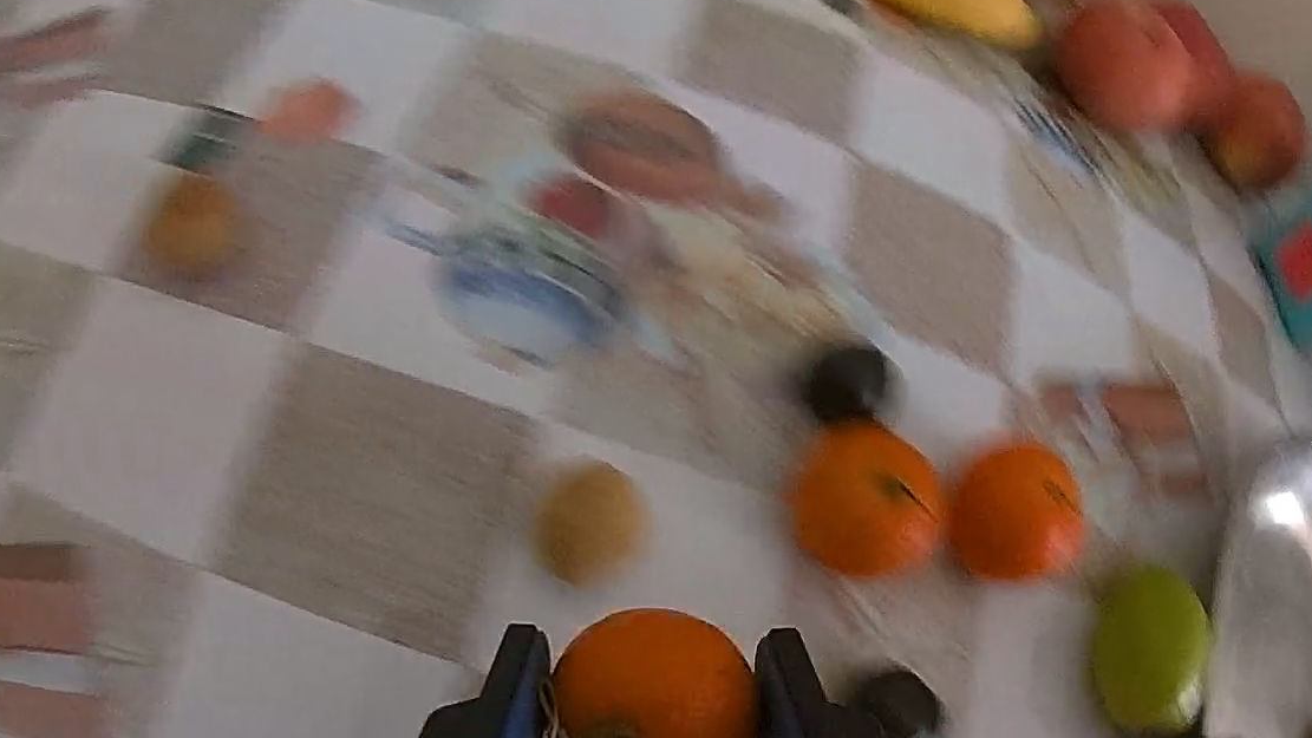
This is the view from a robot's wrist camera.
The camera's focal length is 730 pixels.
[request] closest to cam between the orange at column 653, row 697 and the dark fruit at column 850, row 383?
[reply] The orange
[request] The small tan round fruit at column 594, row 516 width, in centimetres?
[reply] About 2.4 centimetres
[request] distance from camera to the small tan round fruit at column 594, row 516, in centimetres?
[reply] About 15.2 centimetres
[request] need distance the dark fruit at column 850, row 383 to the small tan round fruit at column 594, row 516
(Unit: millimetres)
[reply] About 75 millimetres
